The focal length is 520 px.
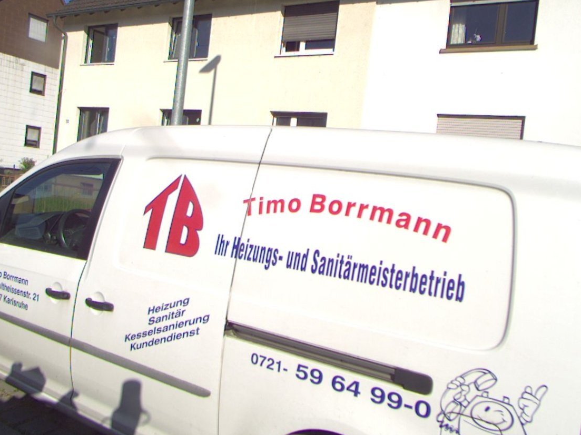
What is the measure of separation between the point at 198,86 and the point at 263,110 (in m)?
2.44

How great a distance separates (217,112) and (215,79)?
0.94 m

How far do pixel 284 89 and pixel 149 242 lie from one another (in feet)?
37.5

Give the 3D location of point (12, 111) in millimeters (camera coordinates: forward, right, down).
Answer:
(25560, -14004, -5146)

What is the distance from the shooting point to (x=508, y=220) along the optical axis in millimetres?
1748

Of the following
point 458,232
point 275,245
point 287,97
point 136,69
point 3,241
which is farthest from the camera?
point 136,69

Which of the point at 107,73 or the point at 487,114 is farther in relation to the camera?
the point at 107,73

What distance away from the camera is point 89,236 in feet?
8.23

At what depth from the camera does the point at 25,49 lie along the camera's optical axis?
25633 millimetres

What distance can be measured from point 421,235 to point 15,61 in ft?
93.3

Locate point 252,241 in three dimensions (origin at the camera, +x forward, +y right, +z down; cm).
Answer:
(217, -16, 9)

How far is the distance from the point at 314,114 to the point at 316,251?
37.3 ft

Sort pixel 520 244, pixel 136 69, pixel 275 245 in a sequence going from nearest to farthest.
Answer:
pixel 520 244 → pixel 275 245 → pixel 136 69

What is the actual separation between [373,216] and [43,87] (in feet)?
95.7

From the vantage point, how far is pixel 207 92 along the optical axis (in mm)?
14642

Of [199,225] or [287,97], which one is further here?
[287,97]

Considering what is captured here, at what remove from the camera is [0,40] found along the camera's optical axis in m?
24.5

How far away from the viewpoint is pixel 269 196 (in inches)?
85.6

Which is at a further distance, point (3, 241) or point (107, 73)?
point (107, 73)

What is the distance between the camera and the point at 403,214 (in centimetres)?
190

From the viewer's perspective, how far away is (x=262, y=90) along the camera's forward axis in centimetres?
1369

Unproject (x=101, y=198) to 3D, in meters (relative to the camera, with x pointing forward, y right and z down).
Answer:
(2.58, -0.95, -0.10)

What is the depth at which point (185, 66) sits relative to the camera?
23.0ft
